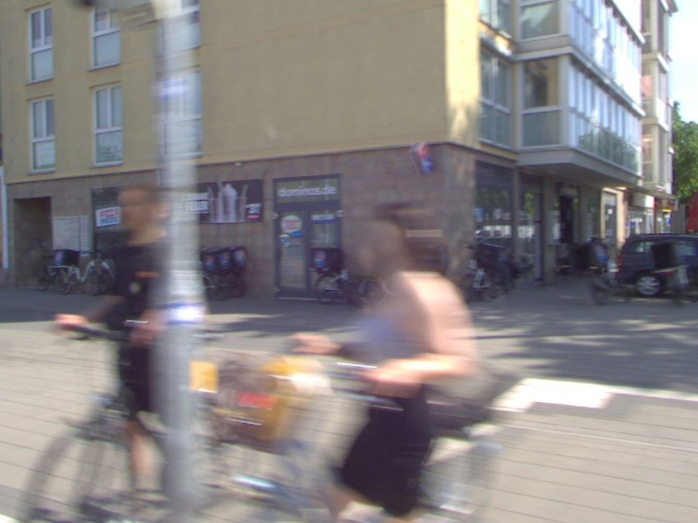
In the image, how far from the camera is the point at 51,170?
20.7 metres

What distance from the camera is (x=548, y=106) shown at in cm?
2006

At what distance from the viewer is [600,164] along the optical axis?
19877 millimetres

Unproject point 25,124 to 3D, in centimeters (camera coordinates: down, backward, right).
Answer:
(-415, -2134, -1016)

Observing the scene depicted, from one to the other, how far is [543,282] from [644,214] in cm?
1966

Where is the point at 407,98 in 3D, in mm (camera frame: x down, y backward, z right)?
(-3327, -14399, 1237)

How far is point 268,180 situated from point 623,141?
13.5 meters

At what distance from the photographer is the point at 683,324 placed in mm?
10817

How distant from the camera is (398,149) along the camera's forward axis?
48.1ft

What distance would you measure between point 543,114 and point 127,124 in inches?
442

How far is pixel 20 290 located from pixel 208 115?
8238 millimetres

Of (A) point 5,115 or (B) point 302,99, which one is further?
(A) point 5,115

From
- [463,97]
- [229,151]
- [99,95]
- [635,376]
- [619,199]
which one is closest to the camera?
[635,376]

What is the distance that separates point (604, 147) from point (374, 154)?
9.22 m

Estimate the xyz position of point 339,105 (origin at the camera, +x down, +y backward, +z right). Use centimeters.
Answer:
(-338, -1530, -20)

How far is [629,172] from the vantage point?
78.3ft

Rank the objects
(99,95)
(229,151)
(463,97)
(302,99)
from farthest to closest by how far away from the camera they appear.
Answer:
(99,95)
(229,151)
(302,99)
(463,97)

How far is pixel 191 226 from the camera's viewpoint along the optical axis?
9.35 feet

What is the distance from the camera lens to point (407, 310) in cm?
227

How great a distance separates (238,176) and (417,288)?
15198 millimetres

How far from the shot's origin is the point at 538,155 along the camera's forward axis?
17.6m

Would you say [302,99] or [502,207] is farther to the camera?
[502,207]

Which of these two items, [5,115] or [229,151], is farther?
[5,115]
